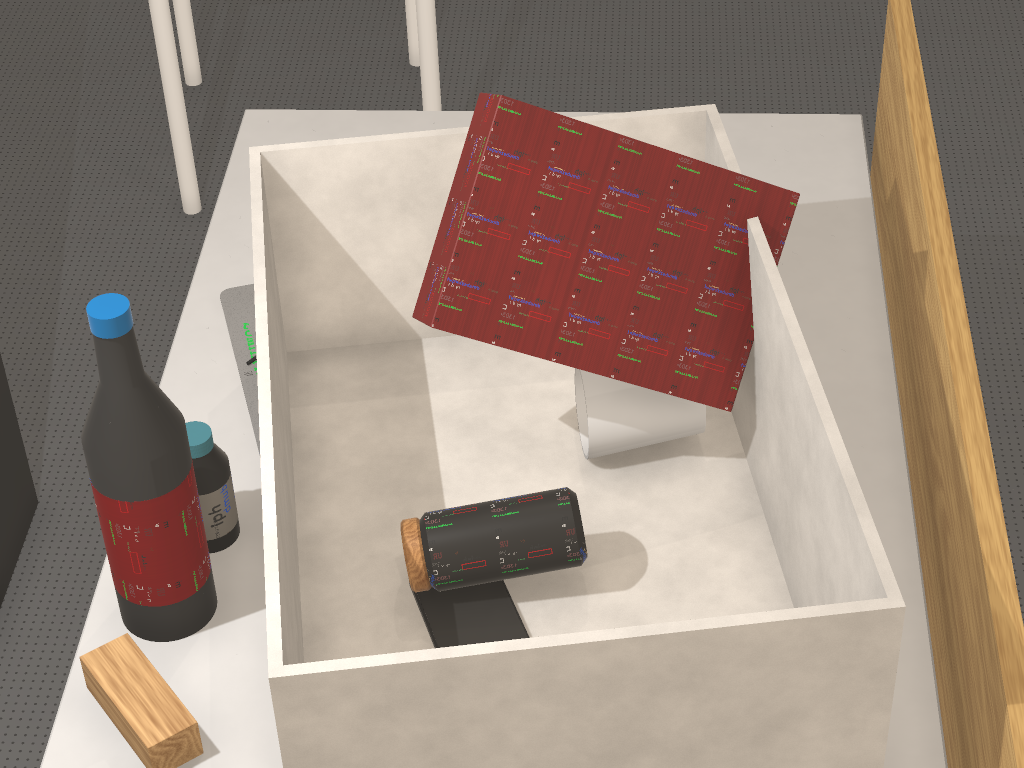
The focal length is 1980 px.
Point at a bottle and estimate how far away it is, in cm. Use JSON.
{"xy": [144, 488], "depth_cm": 143.7}
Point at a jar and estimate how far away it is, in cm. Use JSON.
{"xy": [494, 540], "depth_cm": 151.4}
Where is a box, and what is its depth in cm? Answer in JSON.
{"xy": [600, 252], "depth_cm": 153.5}
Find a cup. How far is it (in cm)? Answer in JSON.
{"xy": [630, 415], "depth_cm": 163.3}
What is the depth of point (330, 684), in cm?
122.4
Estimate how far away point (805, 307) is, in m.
1.838
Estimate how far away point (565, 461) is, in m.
1.679
